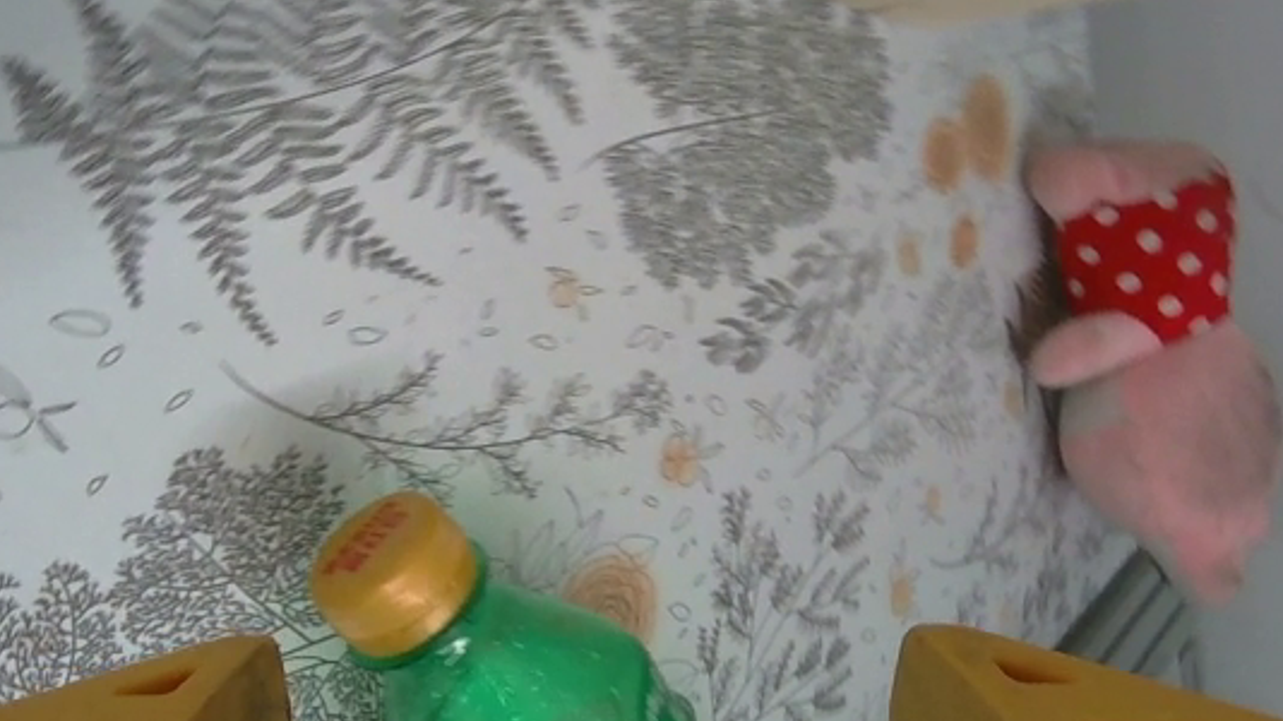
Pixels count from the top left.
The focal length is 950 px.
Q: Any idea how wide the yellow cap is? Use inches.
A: Roughly 1.1 in.
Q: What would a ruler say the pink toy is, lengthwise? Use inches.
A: About 7.8 in, I think.
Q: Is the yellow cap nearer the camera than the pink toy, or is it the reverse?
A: The yellow cap is nearer the lens.
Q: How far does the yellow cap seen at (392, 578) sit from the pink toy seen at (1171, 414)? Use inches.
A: Estimated: 14.5 in.
